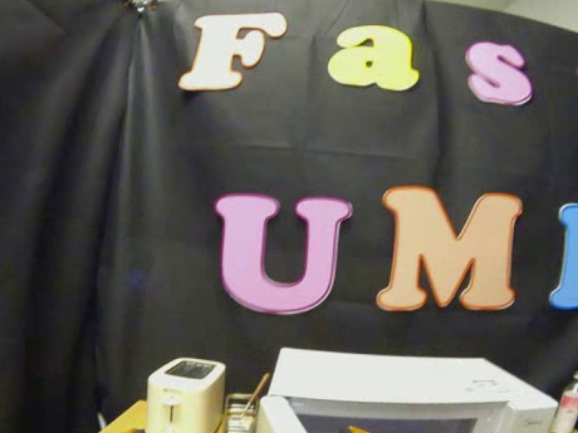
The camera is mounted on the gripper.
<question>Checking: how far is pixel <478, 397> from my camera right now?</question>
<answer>42.8 cm from the camera.</answer>
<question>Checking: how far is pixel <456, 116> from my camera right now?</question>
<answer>92.9 cm from the camera.</answer>
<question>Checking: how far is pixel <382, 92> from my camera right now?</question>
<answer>95.9 cm from the camera.</answer>
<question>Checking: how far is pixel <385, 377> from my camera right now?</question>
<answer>52.3 cm from the camera.</answer>
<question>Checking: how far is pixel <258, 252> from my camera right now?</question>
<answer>91.1 cm from the camera.</answer>
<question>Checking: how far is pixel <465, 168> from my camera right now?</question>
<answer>89.8 cm from the camera.</answer>
